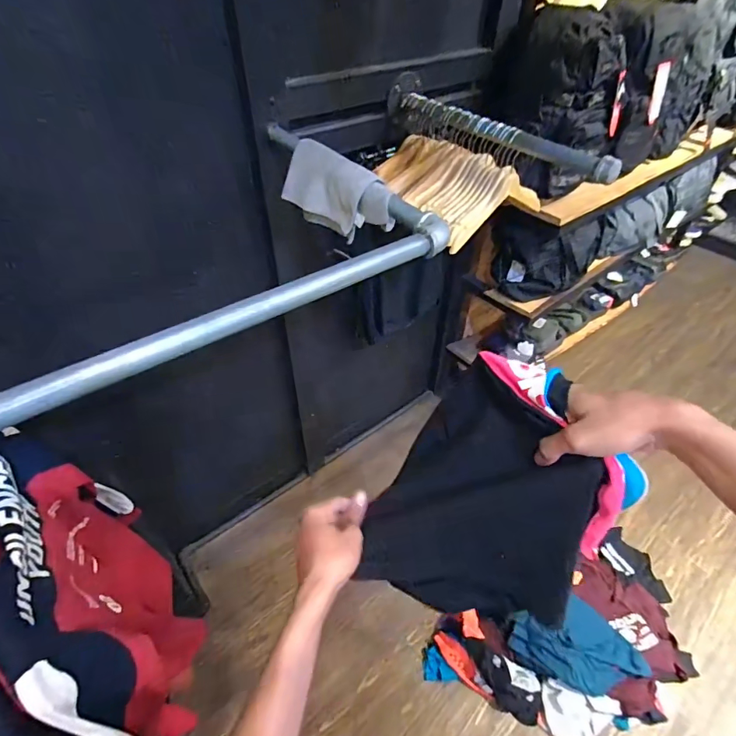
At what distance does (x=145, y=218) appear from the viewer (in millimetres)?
779

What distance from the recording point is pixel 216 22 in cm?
68.9

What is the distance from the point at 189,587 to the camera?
1350mm

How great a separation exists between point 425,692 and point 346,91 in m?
1.498

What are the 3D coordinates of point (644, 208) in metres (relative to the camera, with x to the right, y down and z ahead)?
(0.982, -0.568, 1.562)

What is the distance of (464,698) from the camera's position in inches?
46.03

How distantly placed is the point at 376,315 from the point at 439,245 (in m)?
0.619

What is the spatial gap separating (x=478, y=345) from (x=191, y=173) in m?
1.285

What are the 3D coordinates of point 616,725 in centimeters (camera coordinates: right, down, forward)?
(64.5, 92.7, 114.1)

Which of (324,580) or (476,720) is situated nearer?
(324,580)

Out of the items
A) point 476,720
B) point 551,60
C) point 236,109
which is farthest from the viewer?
point 476,720

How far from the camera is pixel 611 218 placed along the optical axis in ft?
4.839

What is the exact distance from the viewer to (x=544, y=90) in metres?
1.024

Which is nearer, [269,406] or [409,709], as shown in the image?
[409,709]

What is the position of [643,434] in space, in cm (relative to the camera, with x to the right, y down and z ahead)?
(20.9, 5.1, 33.5)

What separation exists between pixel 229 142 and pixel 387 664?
4.489 ft

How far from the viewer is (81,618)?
18.62 inches

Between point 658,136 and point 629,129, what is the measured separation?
0.871ft

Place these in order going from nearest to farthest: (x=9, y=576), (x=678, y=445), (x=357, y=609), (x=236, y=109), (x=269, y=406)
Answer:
(x=678, y=445)
(x=9, y=576)
(x=236, y=109)
(x=357, y=609)
(x=269, y=406)

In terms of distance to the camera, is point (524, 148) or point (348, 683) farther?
point (348, 683)

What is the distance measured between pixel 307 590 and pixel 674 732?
1337 mm

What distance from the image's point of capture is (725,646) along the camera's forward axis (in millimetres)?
1260

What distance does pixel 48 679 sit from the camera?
1.180ft
